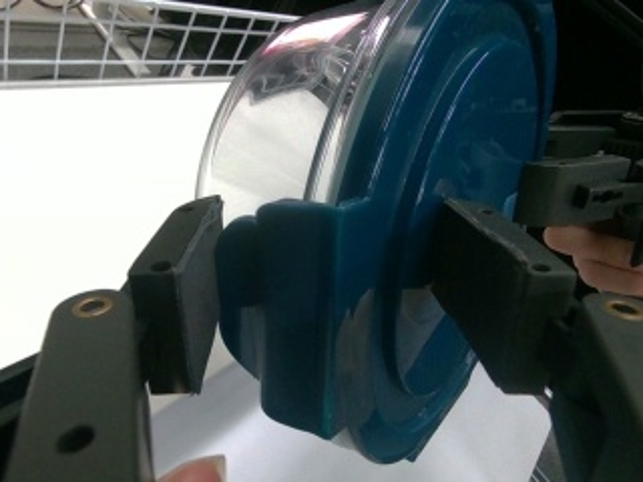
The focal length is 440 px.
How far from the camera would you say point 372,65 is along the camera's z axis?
94 mm

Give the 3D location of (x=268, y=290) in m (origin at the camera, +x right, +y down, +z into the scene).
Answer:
(-0.012, 0.011, 0.095)

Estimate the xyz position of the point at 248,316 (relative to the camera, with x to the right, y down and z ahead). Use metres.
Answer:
(-0.018, 0.019, 0.109)

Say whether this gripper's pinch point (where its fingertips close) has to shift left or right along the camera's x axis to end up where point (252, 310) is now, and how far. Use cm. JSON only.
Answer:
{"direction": "left", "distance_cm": 2.2}

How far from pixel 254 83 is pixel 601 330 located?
0.12 meters

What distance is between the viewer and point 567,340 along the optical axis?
0.08 m

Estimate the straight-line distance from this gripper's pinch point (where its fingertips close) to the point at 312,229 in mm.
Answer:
26

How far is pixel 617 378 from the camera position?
0.06 metres

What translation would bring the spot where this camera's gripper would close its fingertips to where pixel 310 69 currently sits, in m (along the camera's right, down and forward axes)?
(-0.008, -0.049, 0.007)

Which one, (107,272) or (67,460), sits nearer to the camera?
(67,460)

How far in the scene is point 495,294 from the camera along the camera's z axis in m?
0.09

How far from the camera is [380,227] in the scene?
97 millimetres

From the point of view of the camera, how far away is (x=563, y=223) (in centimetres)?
16.5

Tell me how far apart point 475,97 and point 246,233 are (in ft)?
0.24

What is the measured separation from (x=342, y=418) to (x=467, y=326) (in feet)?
0.12

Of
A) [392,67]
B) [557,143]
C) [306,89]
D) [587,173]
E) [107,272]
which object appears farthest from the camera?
[107,272]

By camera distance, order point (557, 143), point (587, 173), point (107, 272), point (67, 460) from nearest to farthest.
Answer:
point (67, 460), point (587, 173), point (557, 143), point (107, 272)

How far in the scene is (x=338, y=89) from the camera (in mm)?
99

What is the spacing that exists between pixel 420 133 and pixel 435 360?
0.274 feet

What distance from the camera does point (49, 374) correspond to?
0.06 m

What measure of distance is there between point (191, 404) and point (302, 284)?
32.0 cm

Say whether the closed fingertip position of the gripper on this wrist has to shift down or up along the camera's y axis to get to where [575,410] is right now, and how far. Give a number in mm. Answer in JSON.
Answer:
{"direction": "down", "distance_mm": 26}

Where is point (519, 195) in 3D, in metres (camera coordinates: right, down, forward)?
(0.075, -0.017, 0.168)

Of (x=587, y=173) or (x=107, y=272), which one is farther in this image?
(x=107, y=272)

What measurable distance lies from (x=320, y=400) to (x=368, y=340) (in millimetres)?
18

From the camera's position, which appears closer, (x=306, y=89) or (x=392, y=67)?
(x=392, y=67)

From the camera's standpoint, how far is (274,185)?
0.12m
